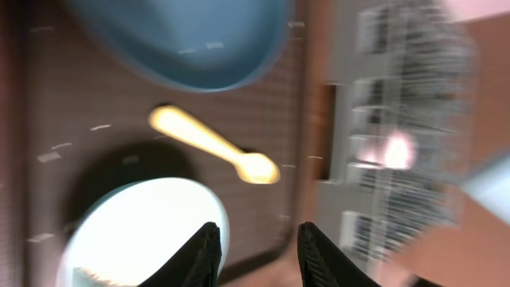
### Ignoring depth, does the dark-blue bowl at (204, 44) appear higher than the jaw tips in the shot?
yes

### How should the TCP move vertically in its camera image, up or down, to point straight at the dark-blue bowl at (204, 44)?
up

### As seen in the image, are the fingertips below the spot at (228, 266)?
no

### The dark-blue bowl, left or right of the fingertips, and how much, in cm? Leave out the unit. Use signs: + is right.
-5.2

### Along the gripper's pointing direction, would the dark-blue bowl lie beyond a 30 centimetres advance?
no

